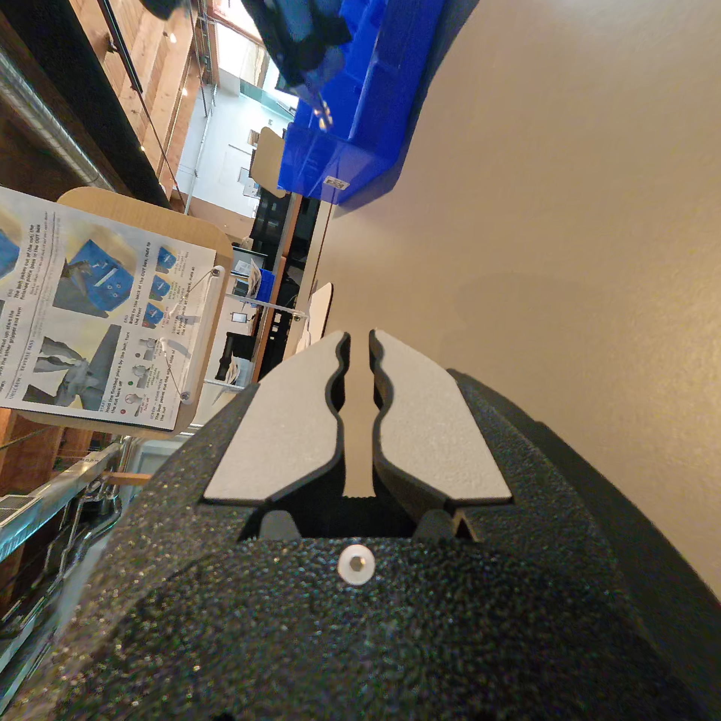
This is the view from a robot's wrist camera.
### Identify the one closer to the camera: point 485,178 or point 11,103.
point 485,178

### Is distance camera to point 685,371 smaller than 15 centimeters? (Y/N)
Y.

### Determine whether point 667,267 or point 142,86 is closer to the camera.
point 667,267

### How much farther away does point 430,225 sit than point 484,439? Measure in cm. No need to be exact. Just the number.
13

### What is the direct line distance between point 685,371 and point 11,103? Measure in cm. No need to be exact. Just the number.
389

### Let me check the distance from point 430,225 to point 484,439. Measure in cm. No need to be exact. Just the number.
17

